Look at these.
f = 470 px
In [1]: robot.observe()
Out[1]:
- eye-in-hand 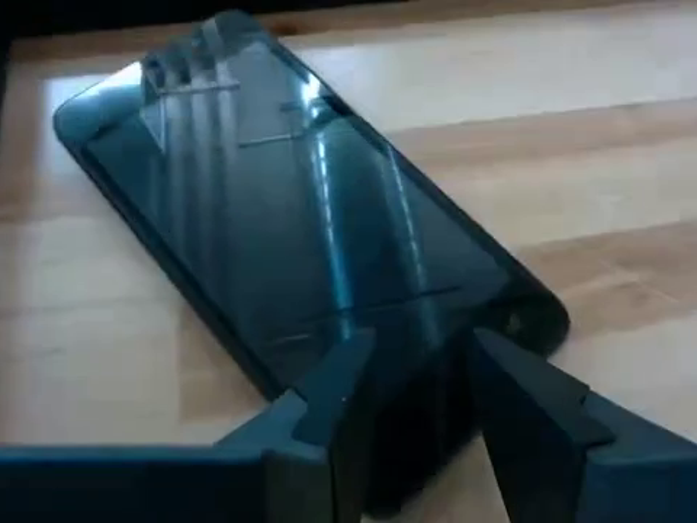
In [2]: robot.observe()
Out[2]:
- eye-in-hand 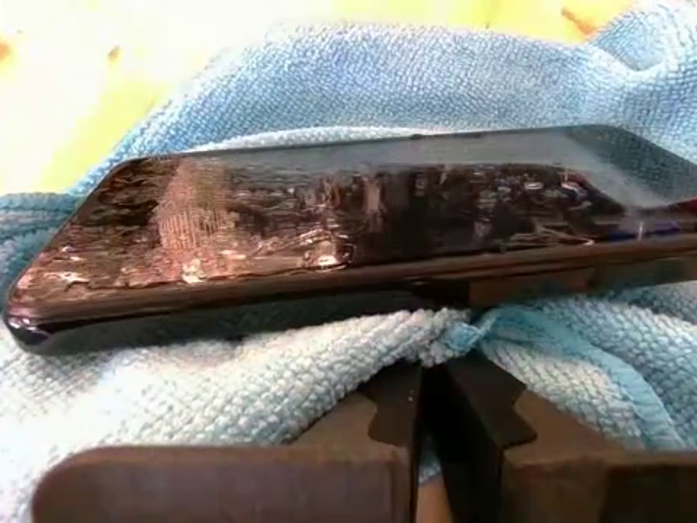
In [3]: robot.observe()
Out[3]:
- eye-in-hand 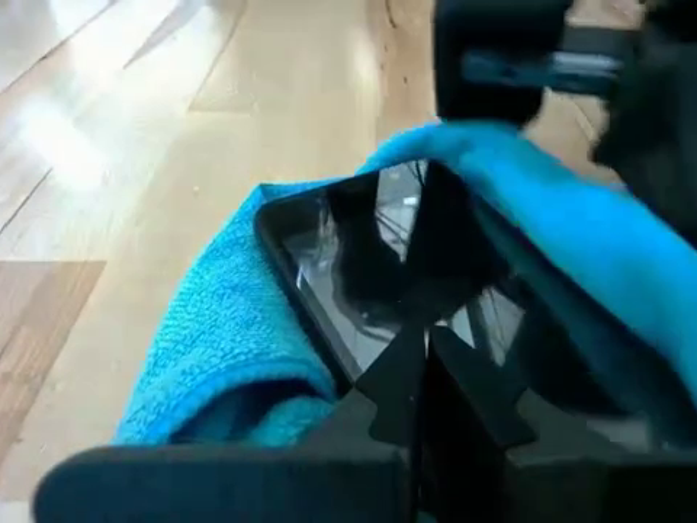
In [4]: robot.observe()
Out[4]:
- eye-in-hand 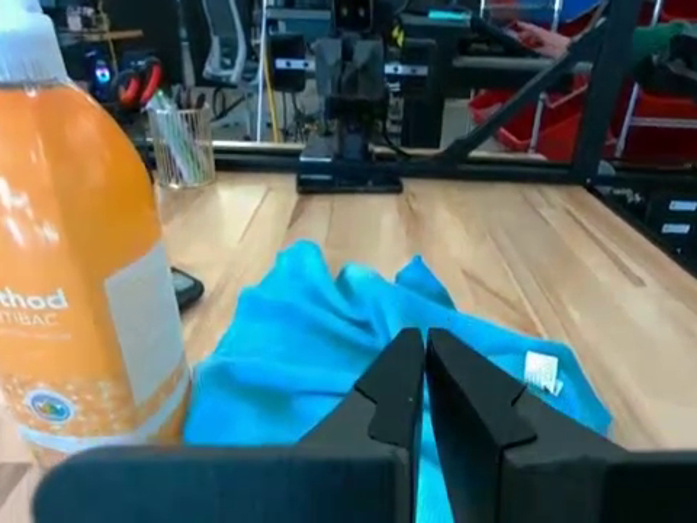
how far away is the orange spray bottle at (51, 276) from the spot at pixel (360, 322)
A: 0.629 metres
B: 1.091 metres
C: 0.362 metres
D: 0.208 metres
D: 0.208 metres
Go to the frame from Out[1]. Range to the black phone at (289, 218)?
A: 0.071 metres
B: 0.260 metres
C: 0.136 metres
C: 0.136 metres
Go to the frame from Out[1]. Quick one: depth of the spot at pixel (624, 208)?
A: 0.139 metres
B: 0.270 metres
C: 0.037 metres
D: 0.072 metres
A: 0.139 metres
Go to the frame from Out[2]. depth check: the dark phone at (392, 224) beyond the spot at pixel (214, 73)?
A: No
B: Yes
A: No
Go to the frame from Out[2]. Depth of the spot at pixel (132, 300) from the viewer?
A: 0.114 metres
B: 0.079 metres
B: 0.079 metres
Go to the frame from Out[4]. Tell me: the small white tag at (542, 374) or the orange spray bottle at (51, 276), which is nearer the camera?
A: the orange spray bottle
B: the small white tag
A: the orange spray bottle
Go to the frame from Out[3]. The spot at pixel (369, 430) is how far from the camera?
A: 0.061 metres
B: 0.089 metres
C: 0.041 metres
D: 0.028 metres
A: 0.061 metres
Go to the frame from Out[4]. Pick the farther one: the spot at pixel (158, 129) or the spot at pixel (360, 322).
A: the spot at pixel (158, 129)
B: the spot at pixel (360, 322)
A: the spot at pixel (158, 129)
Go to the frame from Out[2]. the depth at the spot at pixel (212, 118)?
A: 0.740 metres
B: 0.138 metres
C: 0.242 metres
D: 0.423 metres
B: 0.138 metres
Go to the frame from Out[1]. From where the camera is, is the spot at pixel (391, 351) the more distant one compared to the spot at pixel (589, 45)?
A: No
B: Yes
A: No
